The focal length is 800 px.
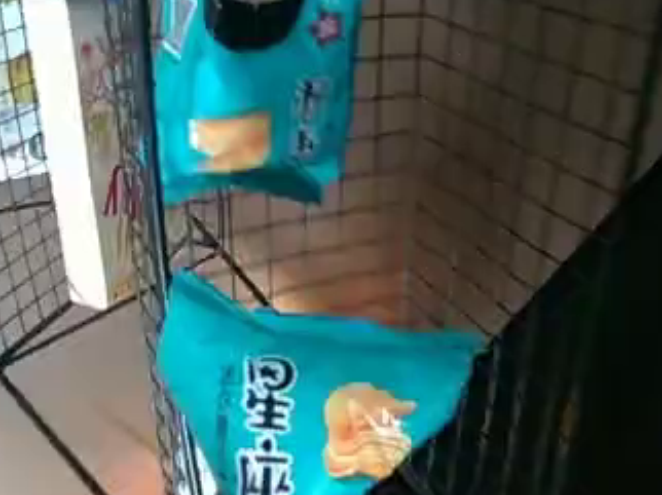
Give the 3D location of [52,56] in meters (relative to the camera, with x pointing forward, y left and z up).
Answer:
(0.348, 0.122, 0.084)

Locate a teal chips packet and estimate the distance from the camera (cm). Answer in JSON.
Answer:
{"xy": [307, 428], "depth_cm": 13.1}

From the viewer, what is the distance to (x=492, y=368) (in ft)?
3.027

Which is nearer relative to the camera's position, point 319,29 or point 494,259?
point 319,29

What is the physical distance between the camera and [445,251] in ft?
2.601

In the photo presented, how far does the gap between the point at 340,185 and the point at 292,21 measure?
51.2 cm

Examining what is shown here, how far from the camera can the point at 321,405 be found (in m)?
0.132

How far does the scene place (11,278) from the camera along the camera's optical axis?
58.6cm

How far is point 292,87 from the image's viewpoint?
0.634 ft

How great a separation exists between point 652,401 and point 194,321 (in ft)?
2.337

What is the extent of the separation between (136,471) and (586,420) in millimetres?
443

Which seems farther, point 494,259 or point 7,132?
point 494,259

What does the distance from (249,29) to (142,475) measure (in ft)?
2.070

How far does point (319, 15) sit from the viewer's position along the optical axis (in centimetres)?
18.7

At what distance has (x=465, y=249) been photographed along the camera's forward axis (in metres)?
0.806

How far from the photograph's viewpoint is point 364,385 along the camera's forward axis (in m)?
0.133

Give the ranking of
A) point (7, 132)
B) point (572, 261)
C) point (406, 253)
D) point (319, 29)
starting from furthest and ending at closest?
point (572, 261) → point (406, 253) → point (7, 132) → point (319, 29)

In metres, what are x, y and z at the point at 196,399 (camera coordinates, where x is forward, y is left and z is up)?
(0.137, 0.023, -0.026)
